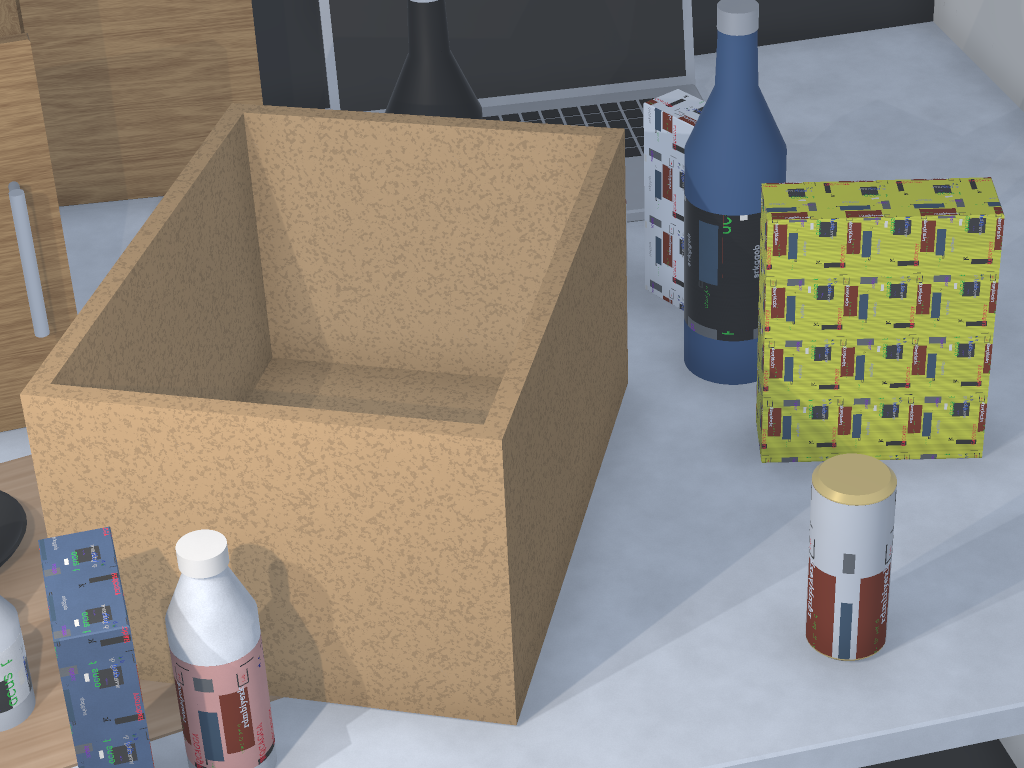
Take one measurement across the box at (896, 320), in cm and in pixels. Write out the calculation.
Physical span ~ 16.5 cm
Endpoints: (758, 320), (994, 320)
Span in the image = 994 - 758 = 236 px
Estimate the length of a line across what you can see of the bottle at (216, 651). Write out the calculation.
Physical span ~ 5.4 cm
Endpoints: (171, 658), (262, 645)
Span in the image = sqrt((262 - 171)**2 + (658 - 645)**2) = 92 px
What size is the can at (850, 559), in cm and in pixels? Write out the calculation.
Physical span ~ 13.9 cm
Endpoints: (846, 660), (855, 454)
Span in the image = sqrt((855 - 846)**2 + (660 - 454)**2) = 206 px
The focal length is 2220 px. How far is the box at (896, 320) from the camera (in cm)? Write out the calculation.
Depth = focal length * physical span / span in the image = 2220 * 16.5 / 236 = 155.2 cm
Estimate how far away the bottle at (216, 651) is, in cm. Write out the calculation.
Depth = focal length * physical span / span in the image = 2220 * 5.4 / 92 = 130.3 cm
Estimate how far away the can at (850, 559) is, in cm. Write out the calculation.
Depth = focal length * physical span / span in the image = 2220 * 13.9 / 206 = 149.8 cm
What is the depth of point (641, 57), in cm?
212.9
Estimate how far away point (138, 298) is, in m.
1.486
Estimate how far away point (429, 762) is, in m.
1.386
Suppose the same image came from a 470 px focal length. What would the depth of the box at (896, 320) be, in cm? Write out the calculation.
Depth = focal length * physical span / span in the image = 470 * 16.5 / 236 = 32.9 cm
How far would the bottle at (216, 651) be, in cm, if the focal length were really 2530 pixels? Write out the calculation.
Depth = focal length * physical span / span in the image = 2530 * 5.4 / 92 = 148.5 cm
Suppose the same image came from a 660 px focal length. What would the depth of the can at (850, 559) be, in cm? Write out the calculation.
Depth = focal length * physical span / span in the image = 660 * 13.9 / 206 = 44.5 cm
